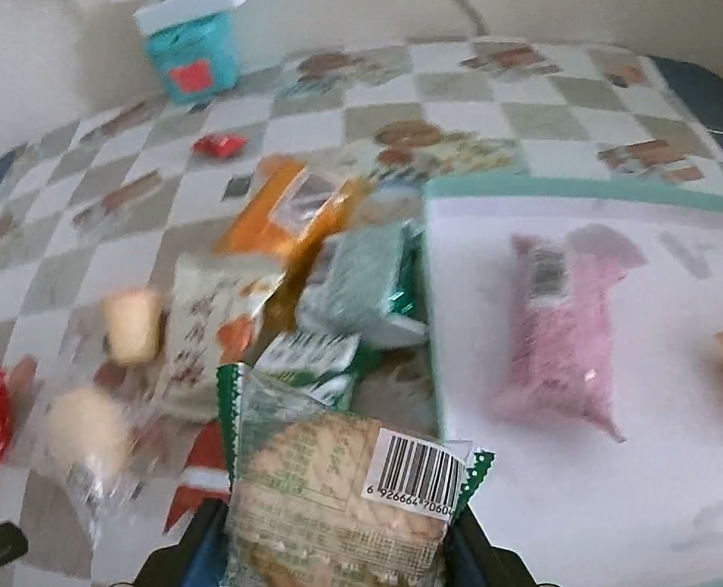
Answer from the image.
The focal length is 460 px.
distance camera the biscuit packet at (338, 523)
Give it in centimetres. Roughly 9.3 centimetres.
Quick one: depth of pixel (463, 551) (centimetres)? I'd estimate 8.6 centimetres.
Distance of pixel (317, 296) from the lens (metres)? Its depth is about 0.224 metres.
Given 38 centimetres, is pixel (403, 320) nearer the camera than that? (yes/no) yes
